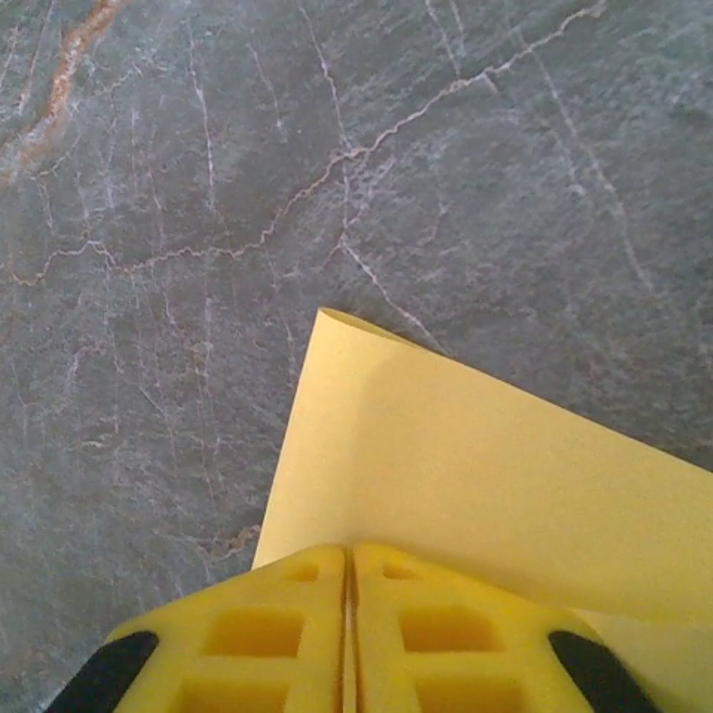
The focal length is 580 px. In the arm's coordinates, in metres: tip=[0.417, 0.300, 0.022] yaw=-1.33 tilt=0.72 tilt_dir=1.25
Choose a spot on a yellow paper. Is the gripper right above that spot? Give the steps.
Yellow paper: at (412, 452)
Going straight down, the gripper lands at: (358, 566)
Error right in the picture ≈ 0.012 m
Error up in the picture ≈ 0.022 m
Picture right, in the arm's axes = (cos(yaw), sin(yaw)) = (cos(-1.33), sin(-1.33)) = (0.238, -0.971)
Picture up, in the arm's axes = (-sin(yaw), cos(yaw)) = (0.971, 0.238)
Move = error right · picture right + error up · picture up = 0.012 · (0.238, -0.971) + 0.022 · (0.971, 0.238) = (0.024, -0.006) m
Goal = tip + move = (0.417, 0.300) + (0.024, -0.006) = (0.441, 0.294) m
Distance to move = √(0.024² + (-0.006)²) = 0.025 m
Lined up (within 0.02 m)? 0.025 ≥ 0.02, so no
